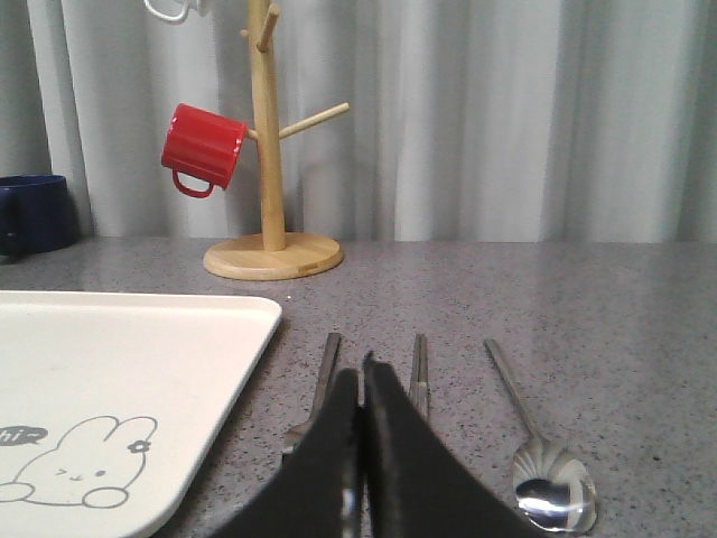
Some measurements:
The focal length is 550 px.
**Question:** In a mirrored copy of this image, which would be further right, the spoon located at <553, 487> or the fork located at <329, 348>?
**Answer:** the fork

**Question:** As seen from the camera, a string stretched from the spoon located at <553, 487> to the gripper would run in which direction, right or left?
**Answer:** left

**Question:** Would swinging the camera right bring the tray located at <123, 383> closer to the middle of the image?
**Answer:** no

